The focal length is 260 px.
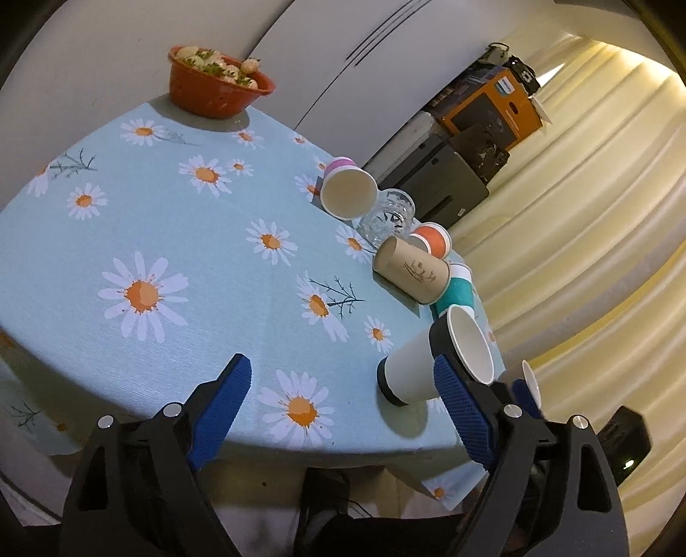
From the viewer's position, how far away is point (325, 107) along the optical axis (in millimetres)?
1307

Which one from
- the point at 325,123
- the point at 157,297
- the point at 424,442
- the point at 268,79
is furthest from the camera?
the point at 325,123

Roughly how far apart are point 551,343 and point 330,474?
859 millimetres

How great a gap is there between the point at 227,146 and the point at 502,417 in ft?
1.219

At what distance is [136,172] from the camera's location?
0.171m

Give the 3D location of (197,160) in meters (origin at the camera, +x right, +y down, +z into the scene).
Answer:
(-0.160, -0.138, 0.234)

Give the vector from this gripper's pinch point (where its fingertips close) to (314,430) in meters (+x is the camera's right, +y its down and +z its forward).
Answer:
(-0.020, 0.067, 0.036)

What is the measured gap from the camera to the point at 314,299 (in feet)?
0.795

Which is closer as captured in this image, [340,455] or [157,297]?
[157,297]

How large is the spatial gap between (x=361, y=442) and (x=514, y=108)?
1655mm

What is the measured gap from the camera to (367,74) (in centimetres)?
114.4

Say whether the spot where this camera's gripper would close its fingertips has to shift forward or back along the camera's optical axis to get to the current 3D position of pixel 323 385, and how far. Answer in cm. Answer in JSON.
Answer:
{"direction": "forward", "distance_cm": 6.5}

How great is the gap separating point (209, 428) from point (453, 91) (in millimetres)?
1744

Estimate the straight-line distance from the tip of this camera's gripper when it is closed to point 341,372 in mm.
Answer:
93

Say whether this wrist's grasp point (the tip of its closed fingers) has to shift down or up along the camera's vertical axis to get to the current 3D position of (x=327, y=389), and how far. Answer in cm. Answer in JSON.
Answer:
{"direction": "down", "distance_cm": 4.5}

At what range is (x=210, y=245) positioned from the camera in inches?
7.69

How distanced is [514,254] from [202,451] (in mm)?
1321

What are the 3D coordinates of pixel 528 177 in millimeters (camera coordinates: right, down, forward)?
(960, -570, 1042)

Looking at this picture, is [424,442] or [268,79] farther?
[268,79]

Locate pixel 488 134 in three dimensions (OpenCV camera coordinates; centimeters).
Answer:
(72.9, -76.7, 102.4)

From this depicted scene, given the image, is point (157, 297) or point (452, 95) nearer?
point (157, 297)

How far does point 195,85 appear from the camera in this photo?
0.732ft

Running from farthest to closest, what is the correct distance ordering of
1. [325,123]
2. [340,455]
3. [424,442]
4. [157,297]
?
[325,123] > [424,442] > [340,455] > [157,297]

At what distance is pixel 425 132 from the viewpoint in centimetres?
126.2

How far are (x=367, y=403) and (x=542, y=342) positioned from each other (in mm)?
908

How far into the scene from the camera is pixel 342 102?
1283mm

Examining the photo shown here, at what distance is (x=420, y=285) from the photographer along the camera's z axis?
1.071 feet
